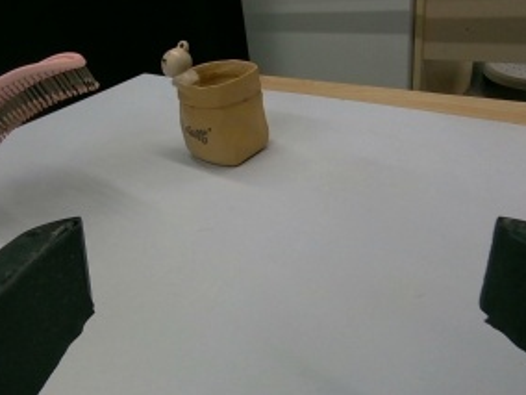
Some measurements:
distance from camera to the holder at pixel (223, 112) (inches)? 13.4 inches from the camera.
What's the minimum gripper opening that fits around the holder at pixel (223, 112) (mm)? Close to 78 millimetres.
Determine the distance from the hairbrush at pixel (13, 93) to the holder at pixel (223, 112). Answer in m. Close to 0.163 metres.
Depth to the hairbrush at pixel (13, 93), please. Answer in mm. It's roughly 309 millimetres from the lens.
